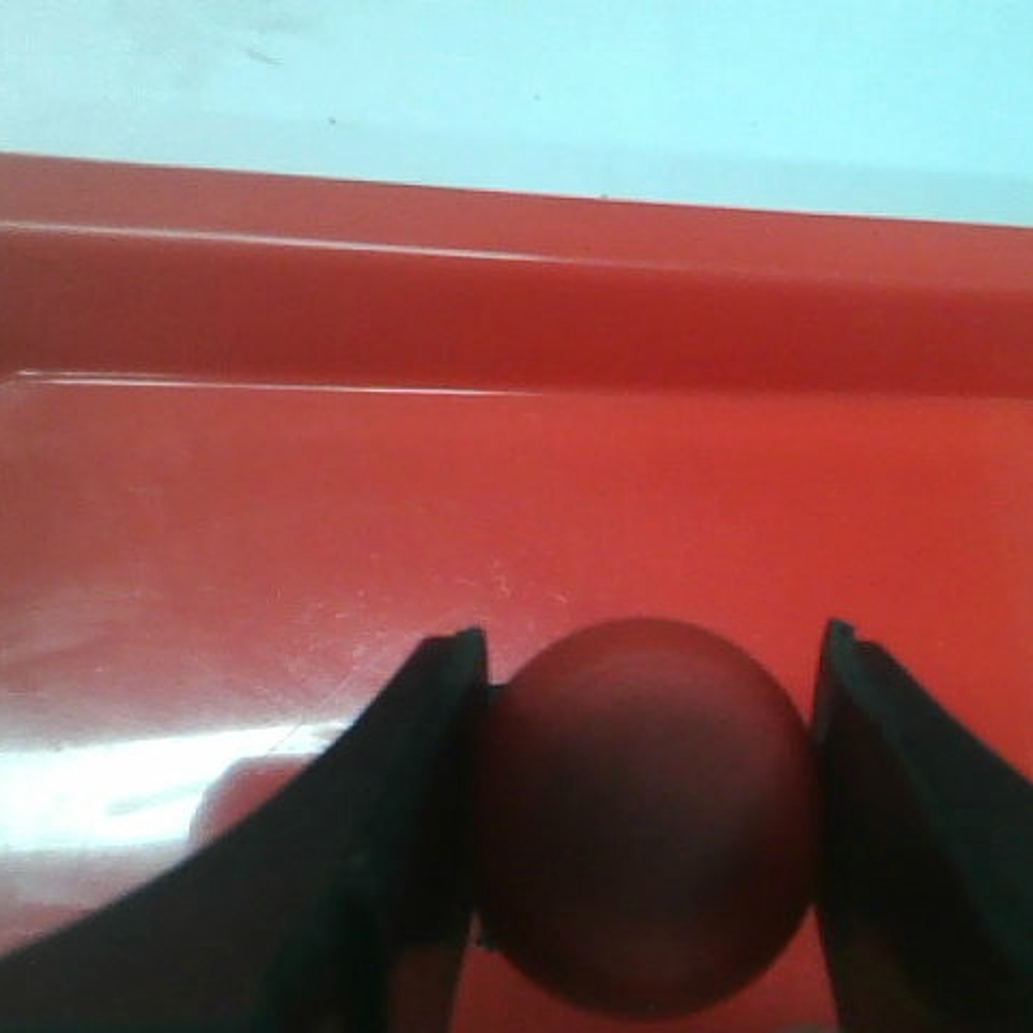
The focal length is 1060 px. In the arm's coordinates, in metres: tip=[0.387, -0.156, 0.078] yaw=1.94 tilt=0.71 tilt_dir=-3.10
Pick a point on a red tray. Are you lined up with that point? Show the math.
Red tray: at (289, 429)
Going straight down, the gripper lands at: (643, 774)
Error right in the picture ≈ -0.044 m
Error up in the picture ≈ 0.055 m
Picture right, in the arm's axes = (cos(yaw), sin(yaw)) = (cos(1.94), sin(1.94)) = (-0.361, 0.933)
Picture up, in the arm's axes = (-sin(yaw), cos(yaw)) = (-0.933, -0.361)
Move = error right × picture right + error up × picture up = -0.044 × (-0.361, 0.933) + 0.055 × (-0.933, -0.361) = (-0.035, -0.061) m
New position = tip + move = (0.387, -0.156) + (-0.035, -0.061) = (0.352, -0.217) m
Length of the move = √((-0.035)² + (-0.061)²) = 0.070 m
Lined up (within 0.02 m)? 0.070 ≥ 0.02, so no
